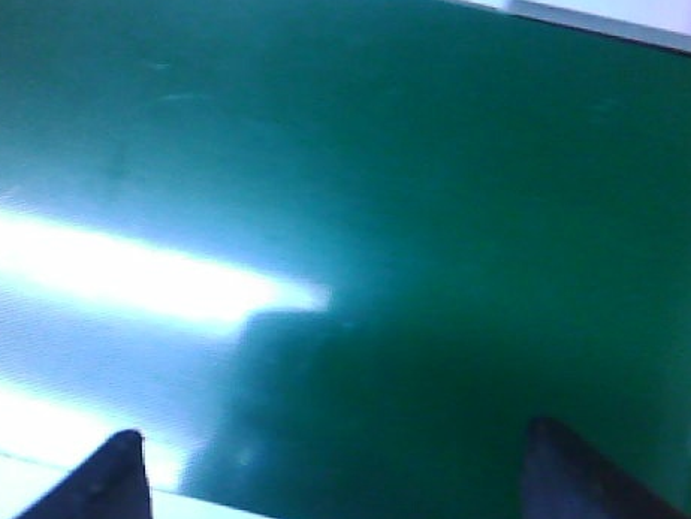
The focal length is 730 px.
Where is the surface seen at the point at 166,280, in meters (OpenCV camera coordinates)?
(-0.048, 0.006, 0.196)

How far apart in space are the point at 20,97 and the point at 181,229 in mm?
56

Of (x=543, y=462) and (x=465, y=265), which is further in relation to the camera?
(x=465, y=265)

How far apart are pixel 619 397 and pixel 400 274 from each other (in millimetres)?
67

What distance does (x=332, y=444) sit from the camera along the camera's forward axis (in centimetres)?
19.4

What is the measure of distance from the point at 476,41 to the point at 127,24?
0.096 meters

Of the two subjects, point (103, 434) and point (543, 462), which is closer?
point (543, 462)

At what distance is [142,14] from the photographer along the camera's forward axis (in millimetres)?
204

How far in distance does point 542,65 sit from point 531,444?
0.129 meters

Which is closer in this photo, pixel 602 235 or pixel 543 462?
pixel 543 462

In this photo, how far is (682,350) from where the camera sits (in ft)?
0.661

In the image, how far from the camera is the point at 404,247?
0.658 ft

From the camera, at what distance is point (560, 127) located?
0.674 feet

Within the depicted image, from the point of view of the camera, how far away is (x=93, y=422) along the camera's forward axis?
0.630 ft

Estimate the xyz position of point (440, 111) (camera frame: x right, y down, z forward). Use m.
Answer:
(0.026, -0.041, 0.205)

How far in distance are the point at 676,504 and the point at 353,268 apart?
0.107 meters

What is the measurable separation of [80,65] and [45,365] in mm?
81

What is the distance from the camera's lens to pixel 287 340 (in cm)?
19.6

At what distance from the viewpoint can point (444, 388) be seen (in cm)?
19.7

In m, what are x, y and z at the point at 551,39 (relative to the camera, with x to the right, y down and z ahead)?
(0.057, -0.061, 0.208)

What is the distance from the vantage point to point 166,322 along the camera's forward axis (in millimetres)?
195
